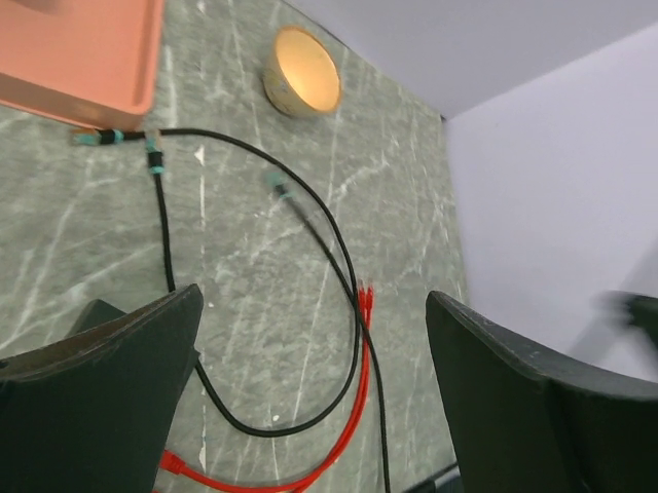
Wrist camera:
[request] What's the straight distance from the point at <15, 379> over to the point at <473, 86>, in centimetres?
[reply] 91.8 centimetres.
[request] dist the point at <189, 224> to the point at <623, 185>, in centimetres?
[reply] 72.0 centimetres.
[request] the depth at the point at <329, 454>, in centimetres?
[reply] 47.2 centimetres.
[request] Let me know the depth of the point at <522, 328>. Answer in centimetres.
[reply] 78.9 centimetres.
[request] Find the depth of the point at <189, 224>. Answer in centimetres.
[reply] 40.8 centimetres.
